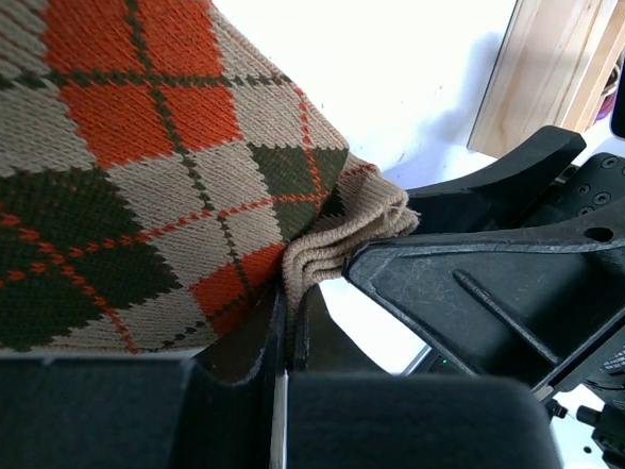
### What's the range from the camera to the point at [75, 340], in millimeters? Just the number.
84

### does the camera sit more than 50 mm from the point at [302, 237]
Yes

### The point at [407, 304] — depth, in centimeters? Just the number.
13.4

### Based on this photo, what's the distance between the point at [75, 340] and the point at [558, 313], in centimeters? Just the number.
14.8

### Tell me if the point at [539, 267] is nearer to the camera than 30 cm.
Yes

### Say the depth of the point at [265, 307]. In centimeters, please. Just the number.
11.1

